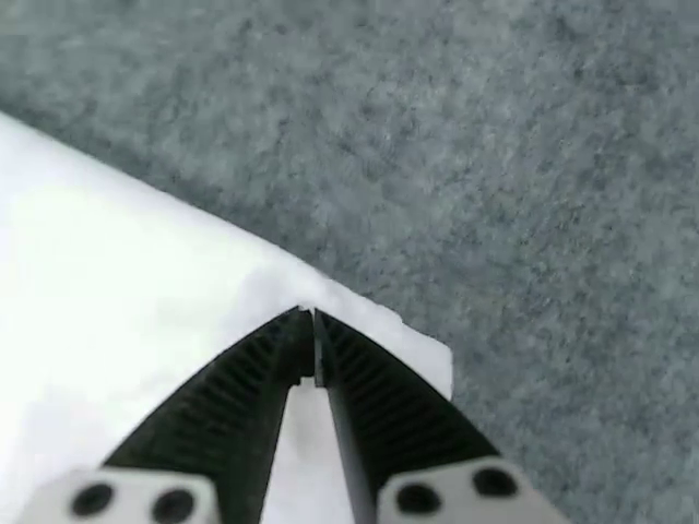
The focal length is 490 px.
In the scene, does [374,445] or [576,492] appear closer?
[374,445]

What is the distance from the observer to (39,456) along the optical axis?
0.137 m

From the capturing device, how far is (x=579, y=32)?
0.144 meters

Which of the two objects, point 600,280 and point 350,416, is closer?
point 350,416

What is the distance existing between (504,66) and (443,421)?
102 mm

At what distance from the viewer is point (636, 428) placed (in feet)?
0.550

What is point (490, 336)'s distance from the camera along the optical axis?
0.503 feet

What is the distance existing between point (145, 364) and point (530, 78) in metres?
0.135

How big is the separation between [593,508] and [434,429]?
0.390 ft

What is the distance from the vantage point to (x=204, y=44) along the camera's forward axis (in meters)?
0.128

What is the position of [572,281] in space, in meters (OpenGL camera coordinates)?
(0.072, -0.008, -0.155)

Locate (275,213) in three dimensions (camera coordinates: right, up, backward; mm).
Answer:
(-19, 12, -137)

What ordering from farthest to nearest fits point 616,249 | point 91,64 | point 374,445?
point 616,249 → point 91,64 → point 374,445

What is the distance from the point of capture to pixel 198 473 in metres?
0.079

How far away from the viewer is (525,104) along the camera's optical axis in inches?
5.69

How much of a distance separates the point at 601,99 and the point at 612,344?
3.03 inches

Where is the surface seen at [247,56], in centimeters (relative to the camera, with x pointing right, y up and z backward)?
(-2.5, 5.2, -13.0)

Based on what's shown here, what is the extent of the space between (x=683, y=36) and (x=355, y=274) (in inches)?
4.87

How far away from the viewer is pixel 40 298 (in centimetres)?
13.0

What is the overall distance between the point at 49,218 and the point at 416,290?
10.1cm

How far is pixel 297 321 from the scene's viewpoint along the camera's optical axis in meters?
0.127

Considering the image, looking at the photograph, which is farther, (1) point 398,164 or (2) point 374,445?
(1) point 398,164

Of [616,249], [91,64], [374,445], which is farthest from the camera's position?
[616,249]
